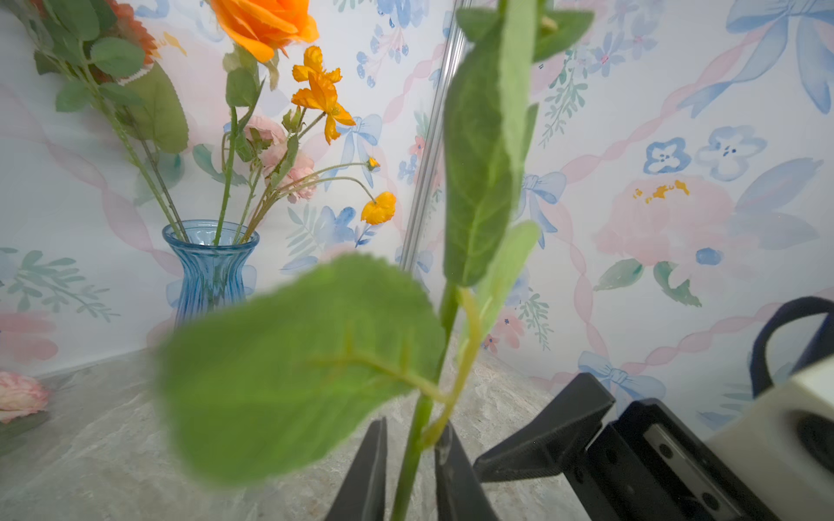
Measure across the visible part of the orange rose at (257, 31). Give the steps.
Physical size ≈ 5.8 cm
Edge pixels: (225, 31), (317, 31)
Size in pixels = 317 − 225 = 92 px
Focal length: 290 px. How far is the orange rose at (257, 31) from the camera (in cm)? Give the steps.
Distance from the camera = focal length × physical size ÷ size in pixels = 290 × 5.8 ÷ 92 = 18.3 cm
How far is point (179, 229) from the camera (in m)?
0.355
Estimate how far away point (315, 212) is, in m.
0.634
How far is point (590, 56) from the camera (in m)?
0.553
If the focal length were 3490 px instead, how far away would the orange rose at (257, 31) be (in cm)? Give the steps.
Distance from the camera = focal length × physical size ÷ size in pixels = 3490 × 5.8 ÷ 92 = 220.0 cm
